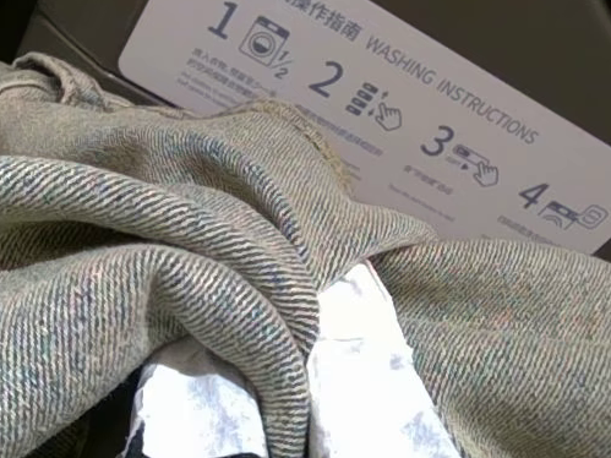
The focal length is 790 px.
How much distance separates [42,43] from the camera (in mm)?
409

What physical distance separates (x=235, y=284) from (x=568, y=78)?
0.347 metres

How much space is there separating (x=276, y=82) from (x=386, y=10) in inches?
2.45

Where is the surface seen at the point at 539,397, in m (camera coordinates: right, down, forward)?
(0.035, 0.026, 0.126)

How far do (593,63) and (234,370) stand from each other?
0.350 m

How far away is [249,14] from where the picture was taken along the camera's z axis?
1.256 ft

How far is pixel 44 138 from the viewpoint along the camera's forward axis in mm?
152

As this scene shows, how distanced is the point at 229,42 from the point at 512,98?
0.143 m

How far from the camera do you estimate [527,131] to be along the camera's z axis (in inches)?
16.77

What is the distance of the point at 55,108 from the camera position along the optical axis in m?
0.165

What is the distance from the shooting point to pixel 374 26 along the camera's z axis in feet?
1.277

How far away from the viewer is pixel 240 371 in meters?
0.100

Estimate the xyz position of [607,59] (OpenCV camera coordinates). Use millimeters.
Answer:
(142, -80, 405)

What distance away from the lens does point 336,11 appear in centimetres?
38.4

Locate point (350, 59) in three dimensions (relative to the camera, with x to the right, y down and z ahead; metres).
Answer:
(0.021, -0.082, 0.398)

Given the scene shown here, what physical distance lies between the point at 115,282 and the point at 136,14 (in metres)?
0.314

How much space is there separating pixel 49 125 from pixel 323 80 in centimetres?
26.2

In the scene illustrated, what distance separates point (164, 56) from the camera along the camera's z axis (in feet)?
1.295
